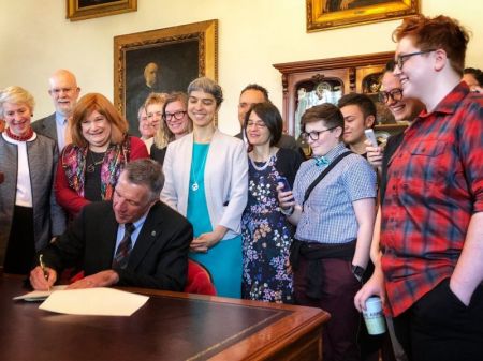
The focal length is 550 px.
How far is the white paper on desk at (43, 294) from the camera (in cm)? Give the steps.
Endpoints: (12, 299), (66, 286)
Real size ≈ 17.9 cm
Size in the image = √((66 − 12)² + (299 − 286)²) = 56 px
Depth = focal length × real size / size in the image = 550 × 17.9 / 56 = 175.8 cm
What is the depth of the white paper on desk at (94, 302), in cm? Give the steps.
Endpoints: (44, 301), (145, 303)
Real size ≈ 31.6 cm
Size in the image = √((145 − 44)² + (303 − 301)²) = 101 px
Depth = focal length × real size / size in the image = 550 × 31.6 / 101 = 172.1 cm
